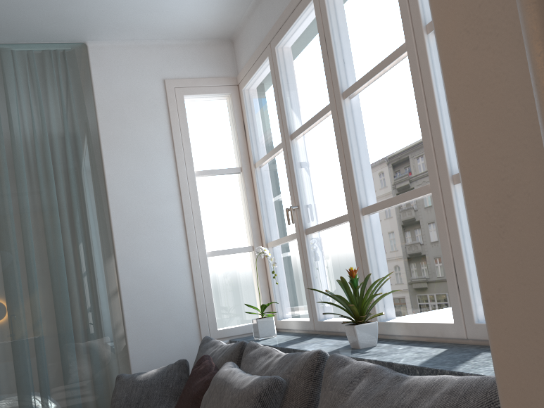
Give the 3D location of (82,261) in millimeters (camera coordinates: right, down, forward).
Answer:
(-1136, 345, 3736)

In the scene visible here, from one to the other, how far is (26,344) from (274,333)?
143 centimetres

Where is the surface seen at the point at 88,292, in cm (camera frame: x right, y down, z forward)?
(-110, 53, 371)

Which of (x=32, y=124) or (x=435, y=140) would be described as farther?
(x=32, y=124)

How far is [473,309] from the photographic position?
6.74 ft

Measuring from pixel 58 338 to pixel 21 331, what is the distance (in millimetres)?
208

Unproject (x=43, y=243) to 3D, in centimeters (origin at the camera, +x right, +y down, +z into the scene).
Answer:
(-135, 24, 368)

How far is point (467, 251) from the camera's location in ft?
57.6

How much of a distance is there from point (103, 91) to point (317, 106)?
76.8 feet

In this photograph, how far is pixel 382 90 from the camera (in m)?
26.0

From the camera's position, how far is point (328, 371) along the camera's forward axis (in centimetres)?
174

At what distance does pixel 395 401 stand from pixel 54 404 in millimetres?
2763

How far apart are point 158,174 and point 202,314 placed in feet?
3.05

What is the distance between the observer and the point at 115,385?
11.1ft

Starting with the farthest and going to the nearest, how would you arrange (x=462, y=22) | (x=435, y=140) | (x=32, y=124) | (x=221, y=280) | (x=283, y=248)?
1. (x=283, y=248)
2. (x=221, y=280)
3. (x=32, y=124)
4. (x=435, y=140)
5. (x=462, y=22)

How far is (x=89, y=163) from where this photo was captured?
152 inches

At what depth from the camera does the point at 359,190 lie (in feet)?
62.5

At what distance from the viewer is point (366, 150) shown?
3418cm

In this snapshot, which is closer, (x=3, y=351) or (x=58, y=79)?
(x=3, y=351)

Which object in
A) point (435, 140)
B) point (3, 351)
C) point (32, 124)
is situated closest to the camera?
point (435, 140)

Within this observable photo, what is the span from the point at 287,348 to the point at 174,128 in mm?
1780

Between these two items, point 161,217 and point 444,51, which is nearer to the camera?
point 444,51

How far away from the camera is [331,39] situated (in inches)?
113
